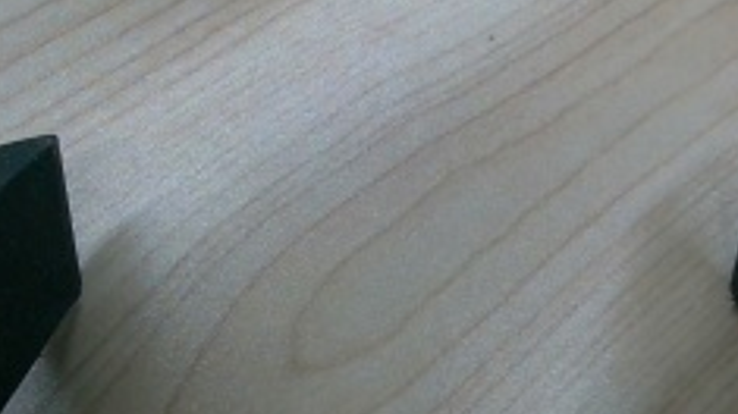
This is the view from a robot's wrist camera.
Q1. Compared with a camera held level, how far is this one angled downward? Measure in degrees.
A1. Roughly 70 deg

